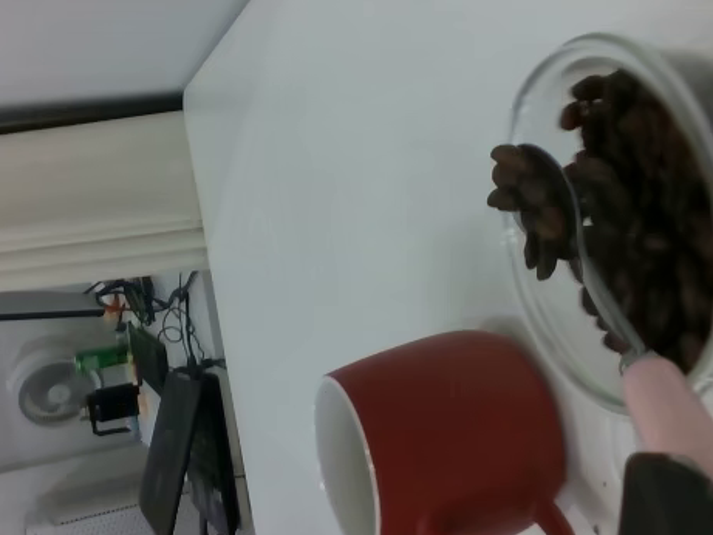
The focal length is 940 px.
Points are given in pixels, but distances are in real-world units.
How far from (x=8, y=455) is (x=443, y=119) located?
3.05 meters

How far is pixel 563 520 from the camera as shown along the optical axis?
37.5cm

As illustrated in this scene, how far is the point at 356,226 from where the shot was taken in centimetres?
58.1

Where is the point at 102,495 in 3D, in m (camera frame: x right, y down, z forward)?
(-0.850, 0.766, 3.173)

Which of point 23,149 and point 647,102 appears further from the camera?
point 23,149

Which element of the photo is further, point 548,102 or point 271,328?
point 271,328

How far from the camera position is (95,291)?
84.73 inches

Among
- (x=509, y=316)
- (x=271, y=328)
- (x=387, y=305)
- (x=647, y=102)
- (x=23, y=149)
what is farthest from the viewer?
(x=23, y=149)

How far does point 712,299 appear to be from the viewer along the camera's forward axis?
0.21m

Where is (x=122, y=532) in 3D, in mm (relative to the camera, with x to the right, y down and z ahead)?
(-736, 838, 2987)

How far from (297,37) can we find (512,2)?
27.1cm

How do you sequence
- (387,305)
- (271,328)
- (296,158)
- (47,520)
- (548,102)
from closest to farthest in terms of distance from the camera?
(548,102) < (387,305) < (296,158) < (271,328) < (47,520)

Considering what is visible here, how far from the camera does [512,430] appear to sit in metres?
0.38

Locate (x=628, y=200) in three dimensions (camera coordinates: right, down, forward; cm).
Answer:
(6.6, -1.6, 22.8)

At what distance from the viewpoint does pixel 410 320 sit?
20.69 inches

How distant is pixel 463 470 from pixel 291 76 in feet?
1.18

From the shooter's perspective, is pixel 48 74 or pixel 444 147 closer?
pixel 444 147

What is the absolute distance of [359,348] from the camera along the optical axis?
2.010 ft

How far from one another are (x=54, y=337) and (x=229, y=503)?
1.87 metres

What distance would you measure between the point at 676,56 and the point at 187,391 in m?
1.41

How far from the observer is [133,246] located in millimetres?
1003

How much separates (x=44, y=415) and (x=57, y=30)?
249.6cm

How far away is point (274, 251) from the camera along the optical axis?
76.3 centimetres
